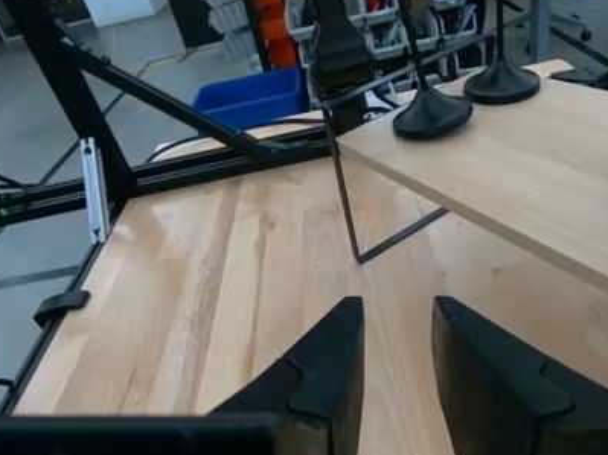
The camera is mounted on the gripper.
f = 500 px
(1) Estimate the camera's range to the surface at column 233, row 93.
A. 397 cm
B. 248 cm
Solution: B
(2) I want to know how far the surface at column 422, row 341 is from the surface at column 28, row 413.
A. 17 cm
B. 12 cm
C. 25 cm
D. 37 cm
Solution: D
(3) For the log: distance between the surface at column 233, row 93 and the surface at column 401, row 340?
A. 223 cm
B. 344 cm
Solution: A
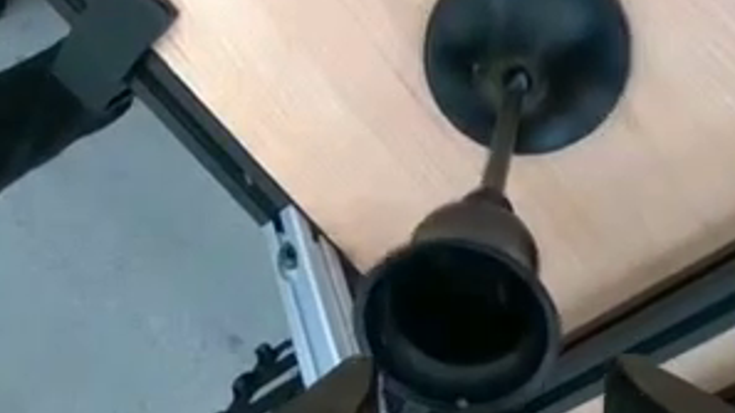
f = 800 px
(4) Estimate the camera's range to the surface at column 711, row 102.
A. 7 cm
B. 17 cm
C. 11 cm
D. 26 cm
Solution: D
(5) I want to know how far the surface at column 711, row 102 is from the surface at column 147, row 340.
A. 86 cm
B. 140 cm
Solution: B
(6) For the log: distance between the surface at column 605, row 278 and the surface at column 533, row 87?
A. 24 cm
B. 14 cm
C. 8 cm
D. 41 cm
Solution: C
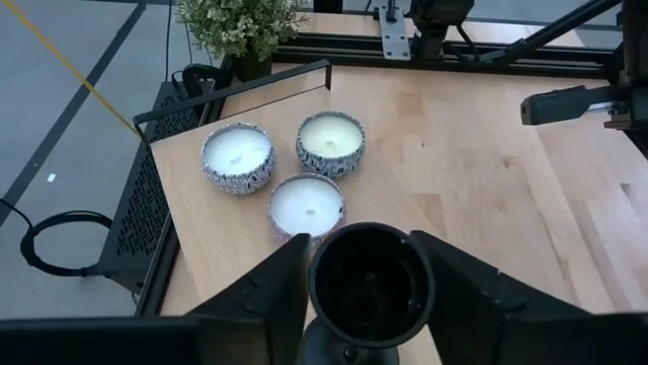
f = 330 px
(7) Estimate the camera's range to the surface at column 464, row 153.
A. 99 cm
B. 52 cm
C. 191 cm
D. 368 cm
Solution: B
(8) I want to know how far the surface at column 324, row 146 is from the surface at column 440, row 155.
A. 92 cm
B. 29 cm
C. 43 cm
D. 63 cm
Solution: B
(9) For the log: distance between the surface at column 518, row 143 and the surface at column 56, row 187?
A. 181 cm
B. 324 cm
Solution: A
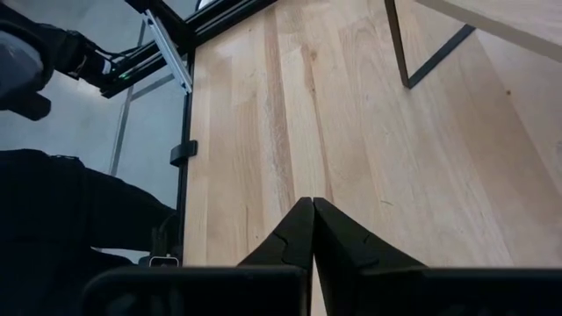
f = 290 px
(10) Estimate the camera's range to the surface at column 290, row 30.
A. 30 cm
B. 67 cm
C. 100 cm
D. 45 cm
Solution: D
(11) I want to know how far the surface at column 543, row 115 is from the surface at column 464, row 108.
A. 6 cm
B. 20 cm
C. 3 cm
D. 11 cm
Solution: A
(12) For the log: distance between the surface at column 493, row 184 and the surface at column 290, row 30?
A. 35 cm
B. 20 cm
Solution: A
